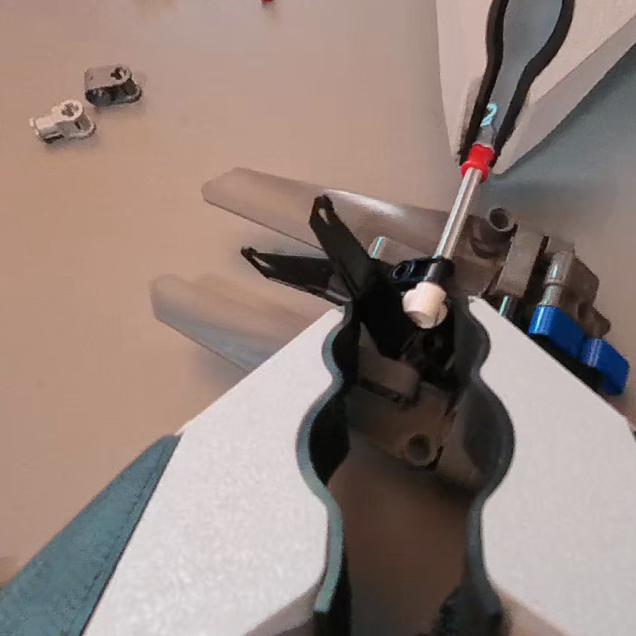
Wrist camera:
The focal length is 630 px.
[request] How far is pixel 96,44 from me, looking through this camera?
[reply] around 22.3 cm
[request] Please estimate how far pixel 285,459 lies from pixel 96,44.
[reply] around 18.3 cm
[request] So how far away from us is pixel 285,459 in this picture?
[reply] around 8.9 cm
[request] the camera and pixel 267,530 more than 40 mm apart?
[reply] yes
